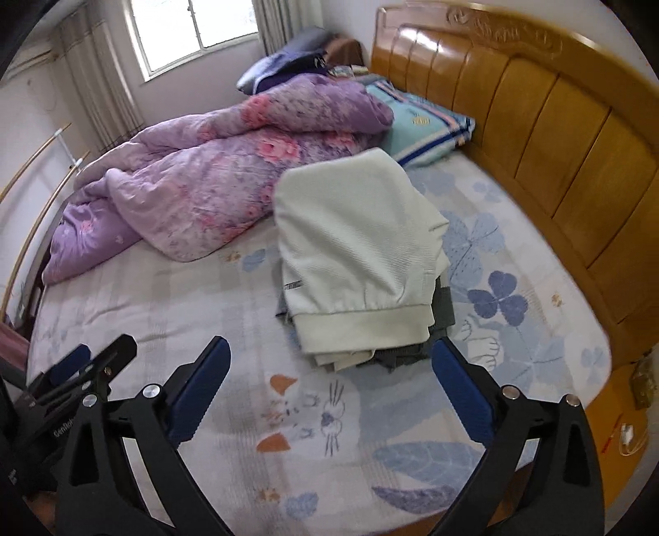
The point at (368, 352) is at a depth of 16.0 inches.
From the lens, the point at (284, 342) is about 19.1 inches away.
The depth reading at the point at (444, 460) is 13.0 inches.
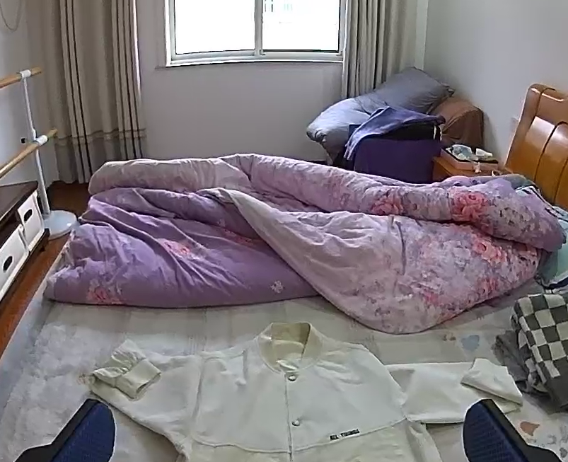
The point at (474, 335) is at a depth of 46.1 inches.
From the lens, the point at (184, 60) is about 132.5 inches away.
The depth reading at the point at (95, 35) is 121.1 inches.
